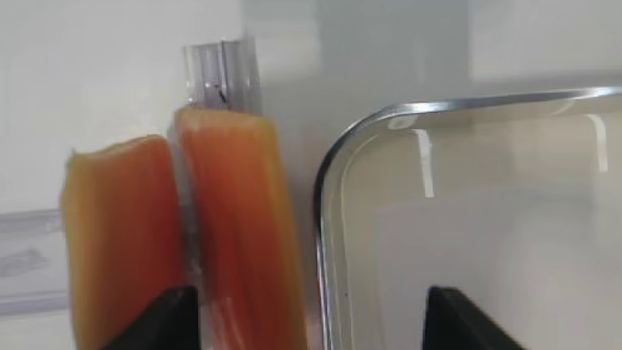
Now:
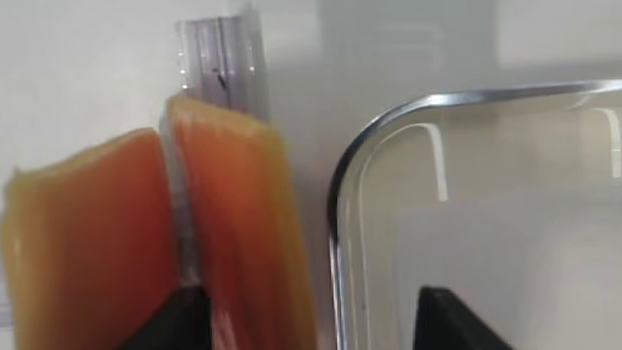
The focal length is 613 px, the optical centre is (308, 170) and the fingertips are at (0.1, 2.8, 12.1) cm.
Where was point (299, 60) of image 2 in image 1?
[292, 76]
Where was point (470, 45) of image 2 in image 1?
[445, 62]
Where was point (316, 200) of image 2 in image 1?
[303, 201]
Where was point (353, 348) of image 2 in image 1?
[337, 328]
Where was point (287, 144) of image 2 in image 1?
[281, 146]
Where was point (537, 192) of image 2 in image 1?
[509, 190]
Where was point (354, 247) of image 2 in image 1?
[336, 240]
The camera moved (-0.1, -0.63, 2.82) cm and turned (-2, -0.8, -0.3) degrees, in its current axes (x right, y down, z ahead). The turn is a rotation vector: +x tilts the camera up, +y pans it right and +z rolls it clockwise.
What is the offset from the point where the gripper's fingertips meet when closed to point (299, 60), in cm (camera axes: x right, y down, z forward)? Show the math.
In image 1: (292, 76)
Lens distortion: small
Without the rotation = (292, 76) rotated by (2, 0.8, 0.3) degrees = (301, 54)
Disparity in y = 54 - 60 = -6 px, too small to triangulate
Depth ≈ 17.4 cm
Right of the camera = (x - centre x) * depth / focal length = (299 - 308) * 17.4 / 613 = -0.3 cm
Down from the camera = (y - centre y) * depth / focal length = (60 - 170) * 17.4 / 613 = -3.1 cm
From the fingertips = (right, down, depth) - fingertips = (-0.3, -3.1, 17.4) - (0.1, 2.8, 12.1) = (-0.4, -5.9, 5.3) cm
Between the fingers? no
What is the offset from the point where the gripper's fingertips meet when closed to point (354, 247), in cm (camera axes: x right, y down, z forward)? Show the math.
In image 1: (336, 240)
Lens distortion: small
Without the rotation = (336, 240) rotated by (2, 0.8, 0.3) degrees = (344, 219)
Disparity in y = 219 - 247 = -28 px
Pixels from centre = 219 - 170 = 49 px
Depth = (focal length * move down - pixels from centre * move ahead) / disparity = (613 * (-0.63) - 49 * 2.82) / (-28) = (-386.19 - 138.18) / (-28) = -524.37 / (-28) = 18.7 cm
Right of the camera = (x - centre x) * depth / focal length = (354 - 308) * 18.7 / 613 = 1.4 cm
Down from the camera = (y - centre y) * depth / focal length = (247 - 170) * 18.7 / 613 = 2.3 cm
From the fingertips = (right, down, depth) - fingertips = (1.4, 2.3, 18.7) - (0.1, 2.8, 12.1) = (1.3, -0.5, 6.6) cm
Between the fingers? no
